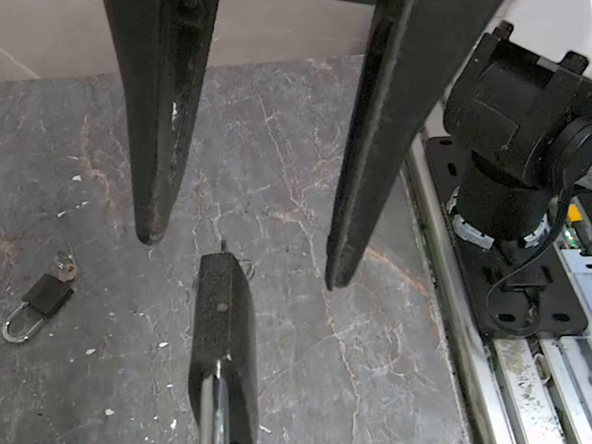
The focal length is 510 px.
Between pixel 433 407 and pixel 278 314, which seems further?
pixel 278 314

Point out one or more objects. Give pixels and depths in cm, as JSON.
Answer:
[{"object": "small black padlock", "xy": [48, 297], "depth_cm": 39.2}]

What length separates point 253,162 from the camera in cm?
51.2

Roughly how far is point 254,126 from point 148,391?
0.957ft

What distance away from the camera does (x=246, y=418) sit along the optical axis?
3.90 inches

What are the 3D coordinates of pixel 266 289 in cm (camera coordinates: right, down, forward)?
(-2.7, 5.0, 41.2)

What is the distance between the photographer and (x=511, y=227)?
410 mm

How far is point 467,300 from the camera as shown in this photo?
40.6cm

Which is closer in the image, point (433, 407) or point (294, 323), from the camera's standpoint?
point (433, 407)

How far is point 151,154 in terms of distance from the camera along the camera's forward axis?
109 mm

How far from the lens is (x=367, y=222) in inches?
4.50

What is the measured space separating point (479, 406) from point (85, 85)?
533mm

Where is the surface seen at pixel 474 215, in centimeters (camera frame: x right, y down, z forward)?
(13.0, -0.5, 41.7)

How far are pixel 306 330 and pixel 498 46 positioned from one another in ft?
0.716

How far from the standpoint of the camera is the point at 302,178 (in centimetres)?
49.7

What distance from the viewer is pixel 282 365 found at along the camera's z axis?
1.216ft

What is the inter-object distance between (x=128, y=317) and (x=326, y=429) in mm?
170

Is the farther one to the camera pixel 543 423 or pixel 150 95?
pixel 543 423
